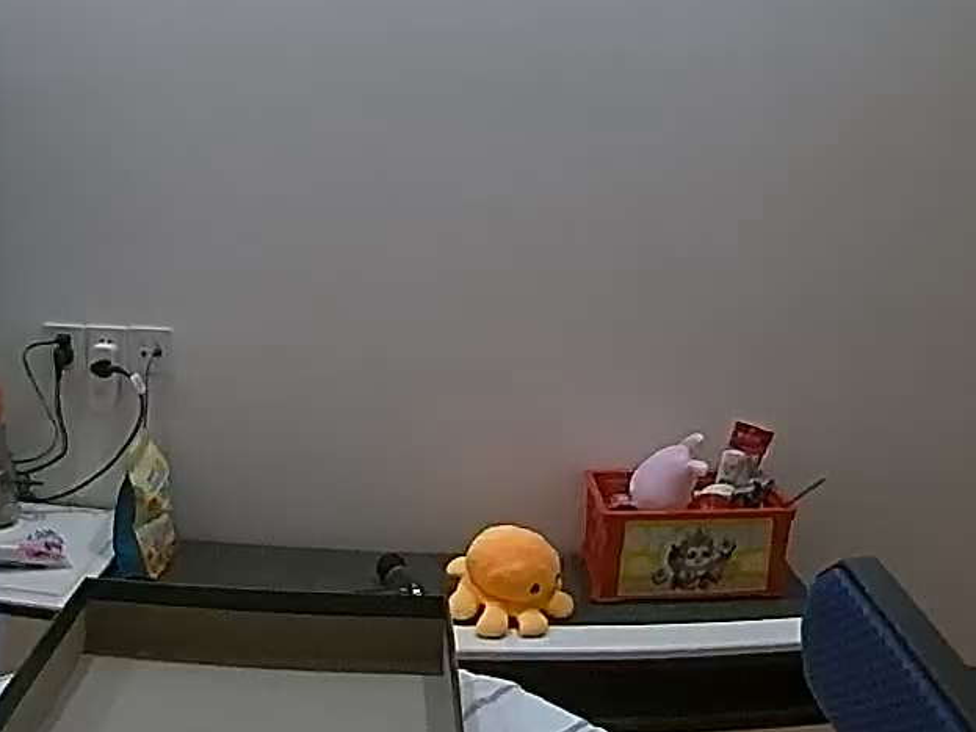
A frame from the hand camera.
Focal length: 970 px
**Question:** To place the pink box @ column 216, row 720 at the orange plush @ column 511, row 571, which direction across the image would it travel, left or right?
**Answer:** right

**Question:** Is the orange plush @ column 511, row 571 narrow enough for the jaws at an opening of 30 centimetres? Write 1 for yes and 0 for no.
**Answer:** 1

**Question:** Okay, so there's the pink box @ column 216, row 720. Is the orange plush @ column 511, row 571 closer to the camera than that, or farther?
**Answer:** farther

